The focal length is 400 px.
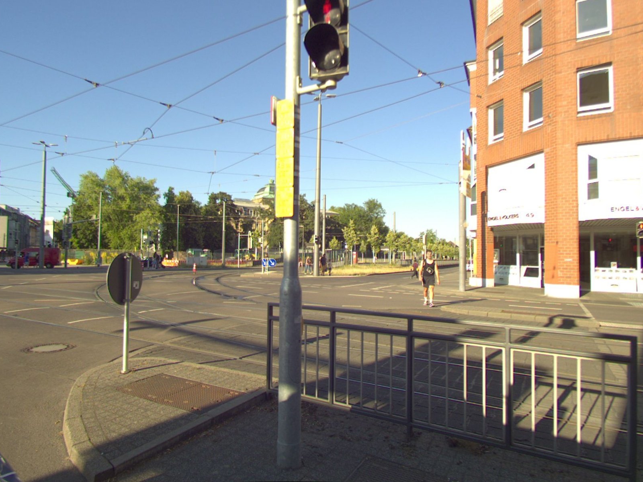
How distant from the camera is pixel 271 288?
764 inches

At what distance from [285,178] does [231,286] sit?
17.8m

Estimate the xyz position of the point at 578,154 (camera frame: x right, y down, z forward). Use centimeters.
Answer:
(1118, -371, 1840)

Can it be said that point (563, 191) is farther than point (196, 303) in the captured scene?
Yes

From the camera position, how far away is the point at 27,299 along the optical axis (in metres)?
12.7

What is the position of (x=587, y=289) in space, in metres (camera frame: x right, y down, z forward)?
(13.21, 2.36, 21.06)

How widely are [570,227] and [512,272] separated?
7121mm

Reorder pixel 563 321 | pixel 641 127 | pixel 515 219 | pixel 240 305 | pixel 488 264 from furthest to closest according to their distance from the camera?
pixel 488 264 > pixel 515 219 > pixel 641 127 > pixel 240 305 > pixel 563 321

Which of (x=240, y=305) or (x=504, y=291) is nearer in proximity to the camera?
(x=240, y=305)

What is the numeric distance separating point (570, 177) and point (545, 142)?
198 centimetres

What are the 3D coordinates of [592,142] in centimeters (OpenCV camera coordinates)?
(1165, -413, 1817)

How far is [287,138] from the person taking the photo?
2.74 meters

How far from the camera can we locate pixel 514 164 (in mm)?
20790

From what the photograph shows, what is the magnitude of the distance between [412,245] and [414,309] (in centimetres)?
6931

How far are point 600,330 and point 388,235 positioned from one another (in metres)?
62.4

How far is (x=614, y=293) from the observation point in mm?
20187

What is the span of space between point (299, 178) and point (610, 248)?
36.4 meters

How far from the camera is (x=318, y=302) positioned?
13531 millimetres

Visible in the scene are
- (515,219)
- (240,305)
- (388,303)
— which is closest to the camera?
(240,305)

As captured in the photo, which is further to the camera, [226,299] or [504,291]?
[504,291]

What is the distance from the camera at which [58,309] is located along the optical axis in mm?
10549

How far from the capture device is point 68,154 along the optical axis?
15386 mm

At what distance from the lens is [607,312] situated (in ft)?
43.3
